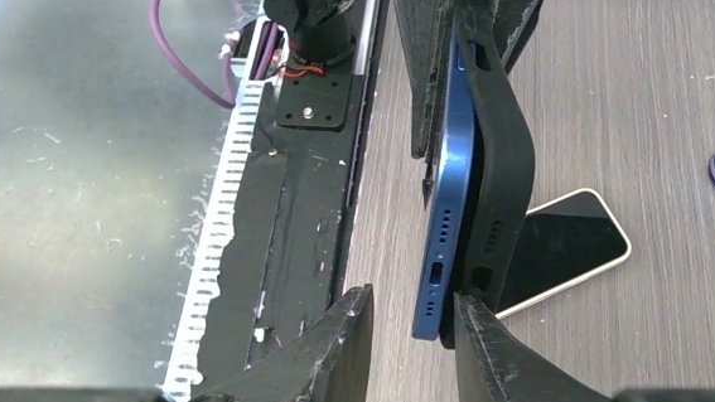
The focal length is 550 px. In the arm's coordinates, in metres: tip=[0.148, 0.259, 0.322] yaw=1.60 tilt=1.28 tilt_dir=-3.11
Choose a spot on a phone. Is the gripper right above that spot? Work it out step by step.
Phone: at (574, 245)
Where the gripper would land: (411, 302)
Offset right in the image ≈ 0.125 m
Offset up in the image ≈ 0.139 m
Image right, in the arm's axes = (cos(yaw), sin(yaw)) = (cos(1.60), sin(1.60)) = (-0.029, 1.000)
Image up, in the arm's axes = (-sin(yaw), cos(yaw)) = (-1.000, -0.029)
Move = offset right × image right + offset up × image up = 0.125 × (-0.029, 1.000) + 0.139 × (-1.000, -0.029) = (-0.143, 0.121) m
Goal = tip + move = (0.148, 0.259) + (-0.143, 0.121) = (0.005, 0.380) m
Length of the move = √((-0.143)² + 0.121²) = 0.187 m
Lined up (within 0.02 m)? 0.187 ≥ 0.02, so no
